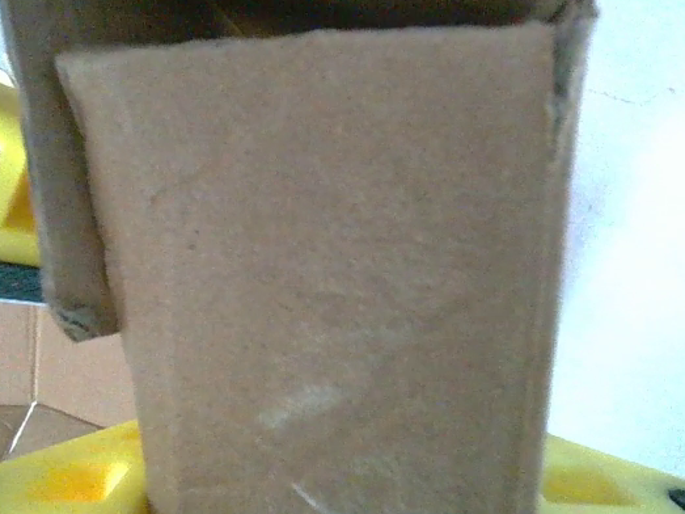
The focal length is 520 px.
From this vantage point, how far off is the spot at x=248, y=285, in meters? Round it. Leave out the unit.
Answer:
0.05
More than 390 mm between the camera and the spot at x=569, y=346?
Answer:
no
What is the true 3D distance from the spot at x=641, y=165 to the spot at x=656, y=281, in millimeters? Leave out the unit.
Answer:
40
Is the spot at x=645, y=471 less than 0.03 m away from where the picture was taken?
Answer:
no
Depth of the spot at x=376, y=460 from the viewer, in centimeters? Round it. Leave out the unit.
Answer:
5
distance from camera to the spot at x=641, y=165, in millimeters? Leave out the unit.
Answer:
177
